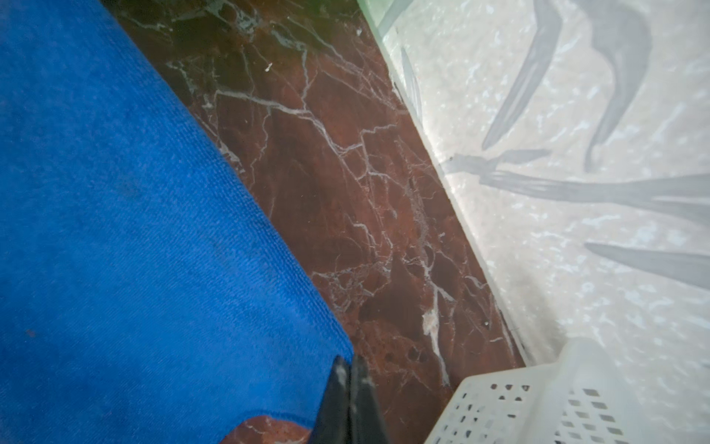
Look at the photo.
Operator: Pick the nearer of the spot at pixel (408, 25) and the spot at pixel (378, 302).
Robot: spot at pixel (378, 302)
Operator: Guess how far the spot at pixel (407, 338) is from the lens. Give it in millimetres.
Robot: 230
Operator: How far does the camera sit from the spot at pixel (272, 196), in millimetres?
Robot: 210
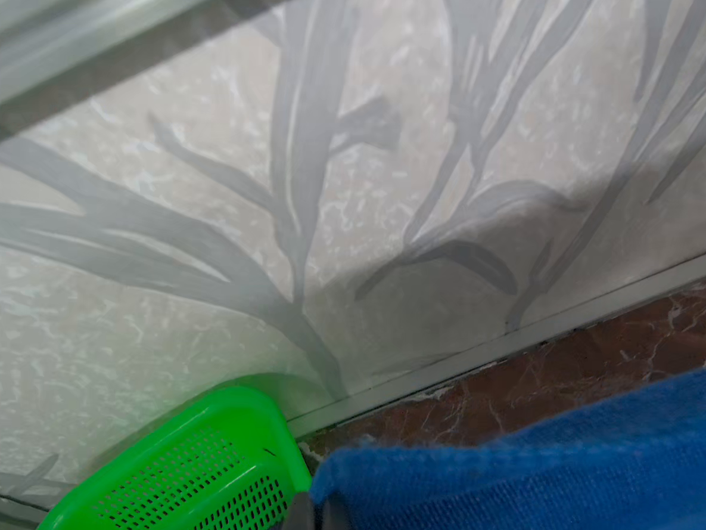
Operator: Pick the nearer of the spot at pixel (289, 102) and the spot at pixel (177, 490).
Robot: spot at pixel (289, 102)
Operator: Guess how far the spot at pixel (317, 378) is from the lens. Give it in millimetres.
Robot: 427
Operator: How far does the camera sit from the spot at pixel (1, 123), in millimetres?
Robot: 200
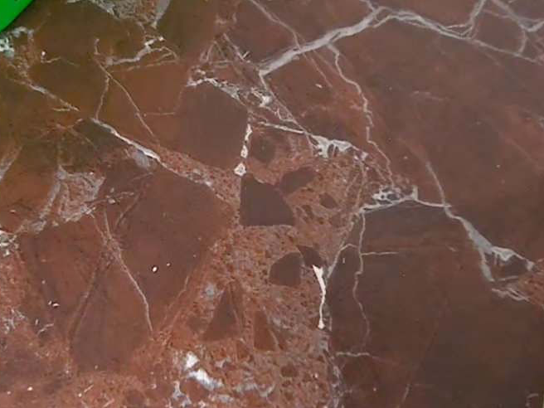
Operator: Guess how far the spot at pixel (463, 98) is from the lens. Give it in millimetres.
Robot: 300
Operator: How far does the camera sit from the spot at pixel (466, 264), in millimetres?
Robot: 265
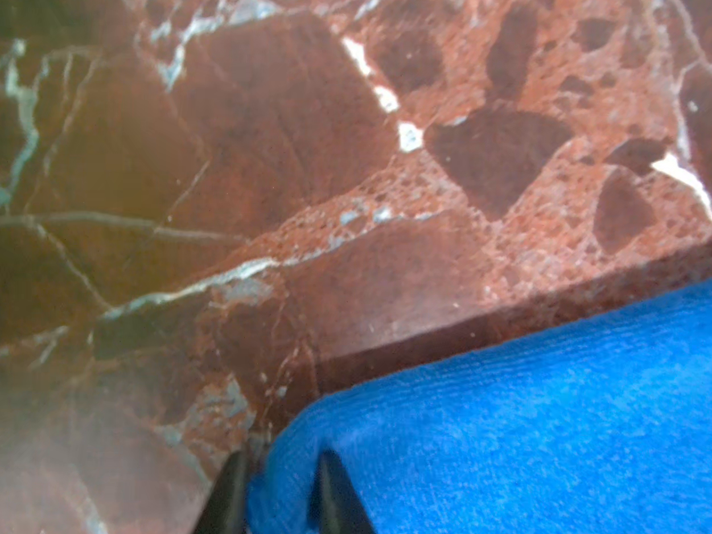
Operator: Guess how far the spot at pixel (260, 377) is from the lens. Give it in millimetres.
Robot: 92
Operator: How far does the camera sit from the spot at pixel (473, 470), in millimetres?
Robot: 102
